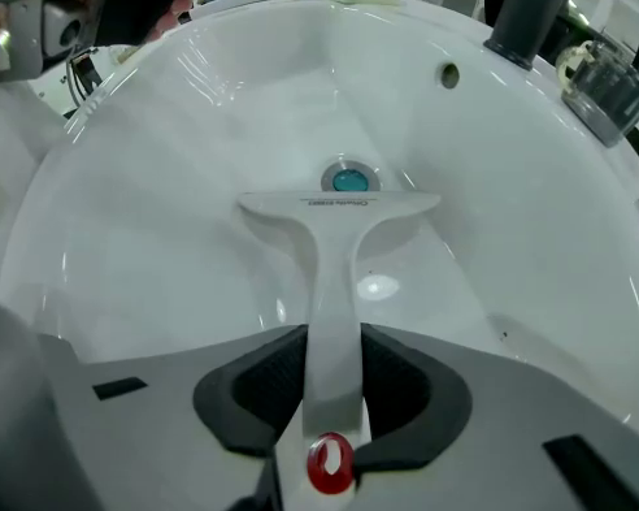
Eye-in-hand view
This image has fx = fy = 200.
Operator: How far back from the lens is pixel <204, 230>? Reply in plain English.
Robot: The depth of pixel <204, 230> is 17.2 centimeters.
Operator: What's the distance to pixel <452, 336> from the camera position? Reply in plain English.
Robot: The z-distance from the camera to pixel <452, 336> is 13.3 centimeters.
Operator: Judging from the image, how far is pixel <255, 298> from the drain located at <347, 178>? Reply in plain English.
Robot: The Euclidean distance from pixel <255, 298> to the drain located at <347, 178> measures 13.9 centimeters.
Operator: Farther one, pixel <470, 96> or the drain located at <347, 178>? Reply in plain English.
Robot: Looking at pixel <470, 96> and the drain located at <347, 178>, the one further back is the drain located at <347, 178>.
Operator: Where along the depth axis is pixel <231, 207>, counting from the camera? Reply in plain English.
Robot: The z-distance from the camera to pixel <231, 207> is 18.0 centimeters.
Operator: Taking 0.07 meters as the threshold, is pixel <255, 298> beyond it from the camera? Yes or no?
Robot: yes
